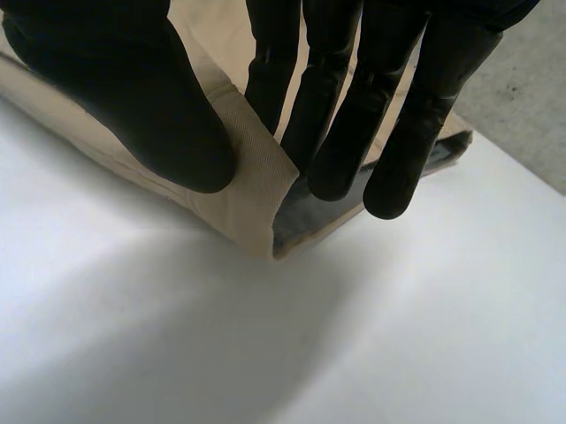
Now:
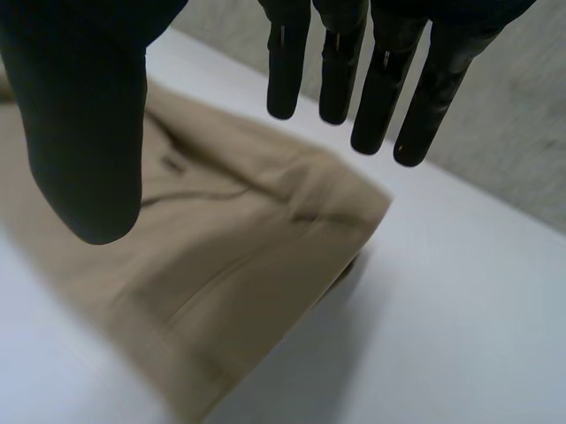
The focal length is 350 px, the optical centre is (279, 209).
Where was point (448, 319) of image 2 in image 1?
[503, 315]
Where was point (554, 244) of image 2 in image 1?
out of view
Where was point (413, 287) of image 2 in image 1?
[471, 275]
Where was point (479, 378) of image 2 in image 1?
[526, 382]
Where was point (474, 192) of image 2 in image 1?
[557, 197]
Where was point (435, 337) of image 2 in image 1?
[485, 329]
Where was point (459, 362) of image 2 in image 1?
[507, 360]
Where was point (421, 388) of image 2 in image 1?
[461, 373]
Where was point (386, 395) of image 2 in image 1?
[423, 370]
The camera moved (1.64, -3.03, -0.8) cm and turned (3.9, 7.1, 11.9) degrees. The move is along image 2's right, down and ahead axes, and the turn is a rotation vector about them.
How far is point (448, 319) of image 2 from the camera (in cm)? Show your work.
Match in image 1: (503, 315)
Lens distortion: small
With the camera's turn undone = (503, 315) rotated by (-3.9, -7.1, -11.9) degrees = (468, 291)
Shift in y = 291 - 319 = -28 px
Pixels from centre = 291 - 209 = 82 px
Depth = (focal length * move down - pixels from centre * move ahead) / shift = (350 * (-3.03) - 82 * (-0.8)) / (-28) = (-1060.5 - (-65.6)) / (-28) = -994.9 / (-28) = 35.5 cm
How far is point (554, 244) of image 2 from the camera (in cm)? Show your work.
Match in image 1: out of view, so can't triangulate
Estimated depth ~ 50.8 cm
